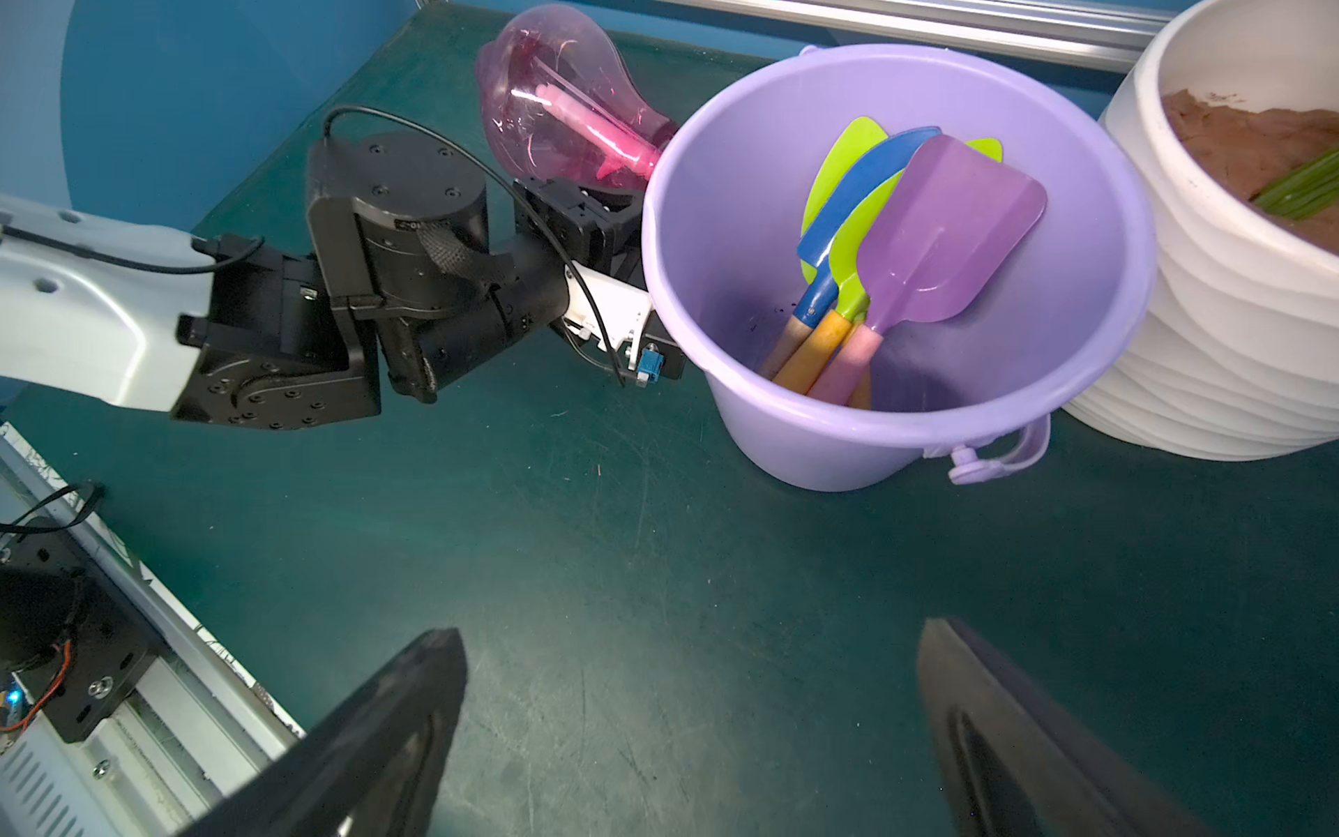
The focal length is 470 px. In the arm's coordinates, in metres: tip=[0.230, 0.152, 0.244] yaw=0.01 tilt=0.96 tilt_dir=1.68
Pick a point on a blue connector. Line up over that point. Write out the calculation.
Blue connector: pixel (651, 360)
Going straight down, the gripper lands at: (732, 671)
Error right in the picture: about -0.038 m
Error up in the picture: about 0.159 m
Picture right, in the arm's axes = (cos(yaw), sin(yaw)) = (cos(0.01), sin(0.01)) = (1.000, 0.010)
Picture up, in the arm's axes = (-sin(yaw), cos(yaw)) = (-0.010, 1.000)
Move = error right * picture right + error up * picture up = -0.038 * (1.000, 0.010) + 0.159 * (-0.010, 1.000) = (-0.040, 0.159) m
Goal = tip + move = (0.230, 0.152) + (-0.040, 0.159) = (0.190, 0.311) m
Distance to move = sqrt((-0.040)^2 + 0.159^2) = 0.164 m
Lined up to begin with (within 0.02 m)? 0.164 >= 0.02, so no
